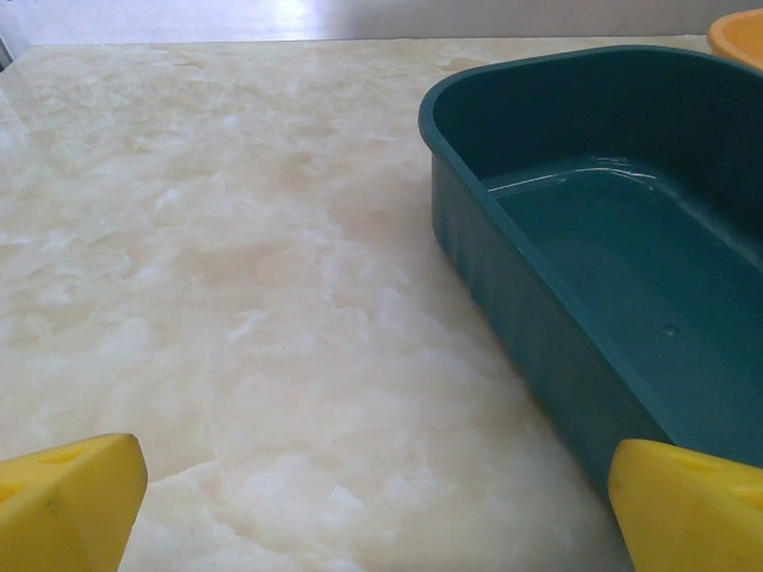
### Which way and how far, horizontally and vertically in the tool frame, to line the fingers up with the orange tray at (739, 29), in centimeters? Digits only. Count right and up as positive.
[+19.9, +8.9]

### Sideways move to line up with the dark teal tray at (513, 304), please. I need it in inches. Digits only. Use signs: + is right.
+1.8

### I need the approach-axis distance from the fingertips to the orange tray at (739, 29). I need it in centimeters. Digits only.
22.6

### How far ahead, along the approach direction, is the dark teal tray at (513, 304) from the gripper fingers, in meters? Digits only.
0.073

